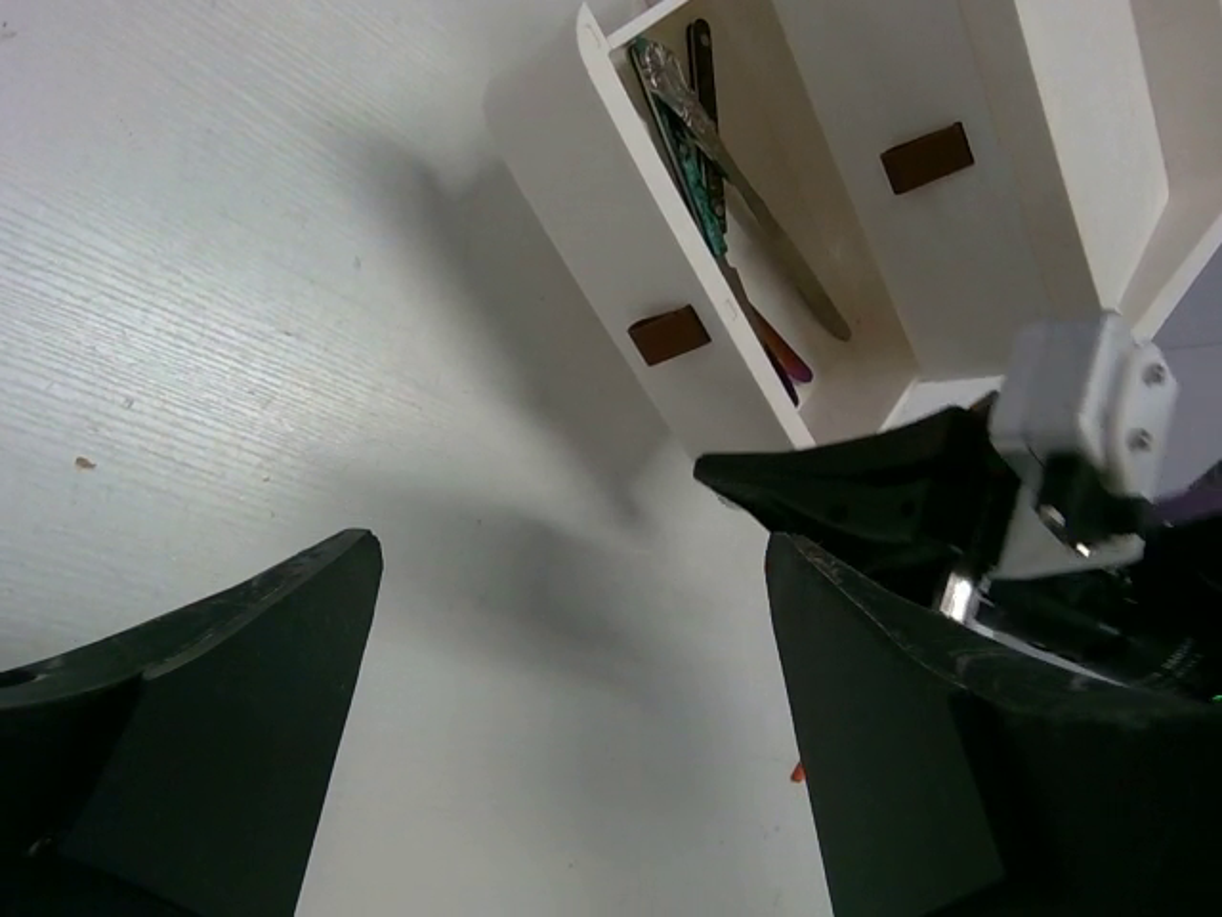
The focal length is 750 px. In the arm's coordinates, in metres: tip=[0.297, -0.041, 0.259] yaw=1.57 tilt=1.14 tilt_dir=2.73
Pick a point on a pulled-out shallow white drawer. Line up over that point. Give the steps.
Pulled-out shallow white drawer: at (1083, 211)
Where the gripper would land: (222, 542)
Gap right in the picture ≈ 0.282 m
Gap up in the picture ≈ 0.151 m
Picture right, in the arm's axes = (cos(yaw), sin(yaw)) = (cos(1.57), sin(1.57)) = (0.001, 1.000)
Picture up, in the arm's axes = (-sin(yaw), cos(yaw)) = (-1.000, 0.001)
Move = gap right × picture right + gap up × picture up = 0.282 × (0.001, 1.000) + 0.151 × (-1.000, 0.001) = (-0.151, 0.282) m
New position = tip + move = (0.297, -0.041) + (-0.151, 0.282) = (0.146, 0.241) m
Length of the move = √((-0.151)² + 0.282²) = 0.320 m
Lined up before the move (within 0.02 m)? 0.320 ≥ 0.02, so no
